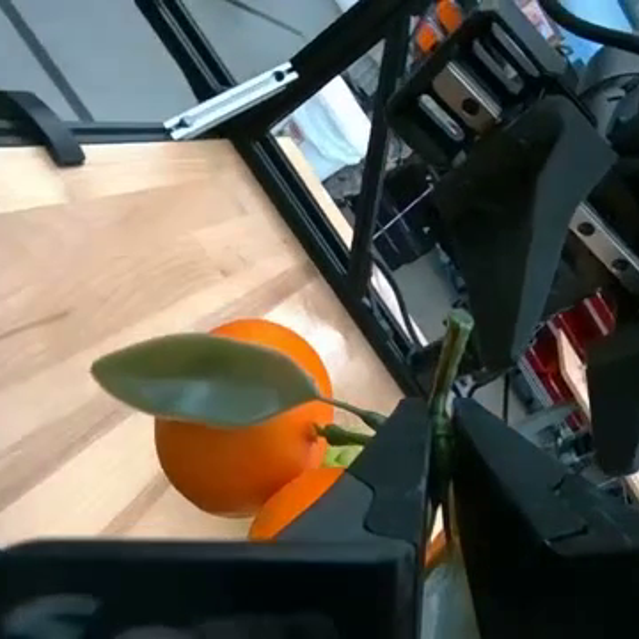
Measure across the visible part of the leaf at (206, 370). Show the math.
True span: about 1.6 cm
Opposite edges: (198, 421), (213, 336)
Apparent span = sqrt((213 - 198)^2 + (421 - 336)^2) = 86 px
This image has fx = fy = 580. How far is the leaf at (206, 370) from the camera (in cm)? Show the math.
Depth = focal length * true span / apparent span = 580 * 1.6 / 86 = 10.8 cm
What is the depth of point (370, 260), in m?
0.66
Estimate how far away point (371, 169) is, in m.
0.62
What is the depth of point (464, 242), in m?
0.19
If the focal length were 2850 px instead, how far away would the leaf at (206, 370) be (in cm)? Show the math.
Depth = focal length * true span / apparent span = 2850 * 1.6 / 86 = 53.0 cm
